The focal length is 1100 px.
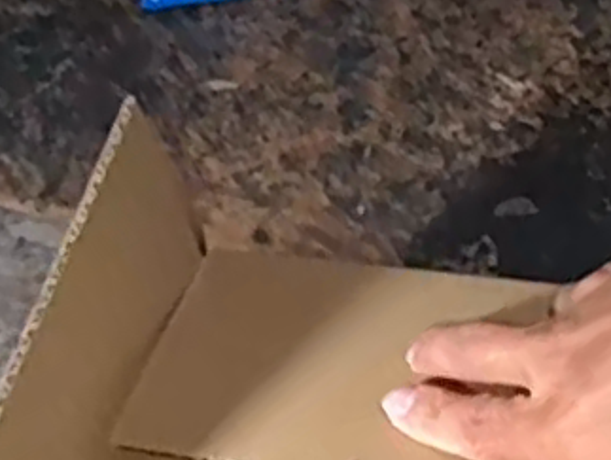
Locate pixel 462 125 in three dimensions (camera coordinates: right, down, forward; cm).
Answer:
(10.0, -6.6, 69.7)

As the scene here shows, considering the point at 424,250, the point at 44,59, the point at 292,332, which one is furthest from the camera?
the point at 44,59

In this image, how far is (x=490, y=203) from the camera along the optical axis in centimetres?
66.8

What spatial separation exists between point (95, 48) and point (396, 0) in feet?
0.675

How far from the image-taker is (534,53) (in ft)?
2.341

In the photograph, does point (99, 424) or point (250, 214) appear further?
point (250, 214)

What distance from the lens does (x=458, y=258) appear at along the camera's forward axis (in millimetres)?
656

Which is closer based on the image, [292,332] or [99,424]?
[99,424]

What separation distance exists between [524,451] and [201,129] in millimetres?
431

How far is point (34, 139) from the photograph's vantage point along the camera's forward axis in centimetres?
73.4

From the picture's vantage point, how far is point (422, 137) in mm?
697

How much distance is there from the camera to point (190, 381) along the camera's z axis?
0.403 metres

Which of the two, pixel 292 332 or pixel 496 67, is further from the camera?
pixel 496 67

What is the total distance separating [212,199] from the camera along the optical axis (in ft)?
2.284

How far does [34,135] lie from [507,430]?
476 millimetres

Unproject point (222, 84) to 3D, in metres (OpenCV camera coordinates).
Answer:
(-0.054, -0.096, 0.738)

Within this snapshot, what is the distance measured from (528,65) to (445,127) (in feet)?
0.236

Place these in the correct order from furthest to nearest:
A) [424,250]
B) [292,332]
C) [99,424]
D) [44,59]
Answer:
[44,59]
[424,250]
[292,332]
[99,424]

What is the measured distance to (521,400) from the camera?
13.34 inches

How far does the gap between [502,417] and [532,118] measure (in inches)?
14.96

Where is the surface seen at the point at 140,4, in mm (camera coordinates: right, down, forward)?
(-112, -154, 770)

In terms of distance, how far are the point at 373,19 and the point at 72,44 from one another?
0.673ft

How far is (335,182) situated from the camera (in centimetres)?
69.2
